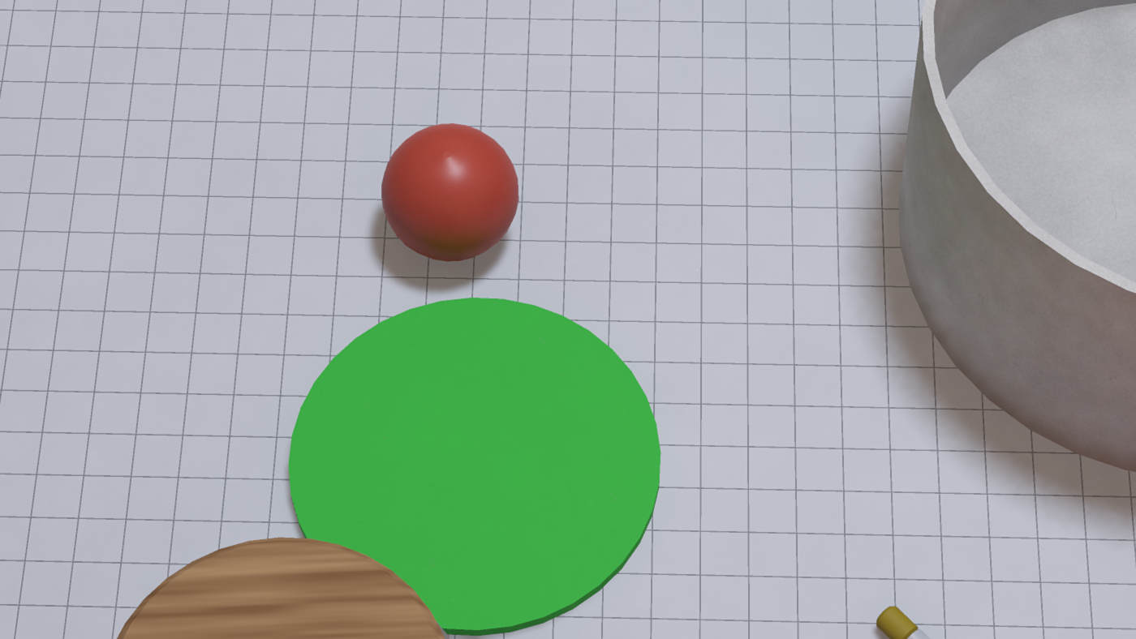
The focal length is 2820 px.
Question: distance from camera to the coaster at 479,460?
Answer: 79.1 centimetres.

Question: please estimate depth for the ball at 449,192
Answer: 79.6 centimetres, roughly.

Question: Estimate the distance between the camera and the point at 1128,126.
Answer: Its depth is about 84.5 centimetres.

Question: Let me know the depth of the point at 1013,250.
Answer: Depth: 73.3 centimetres.

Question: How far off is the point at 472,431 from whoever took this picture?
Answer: Approximately 79.6 centimetres.

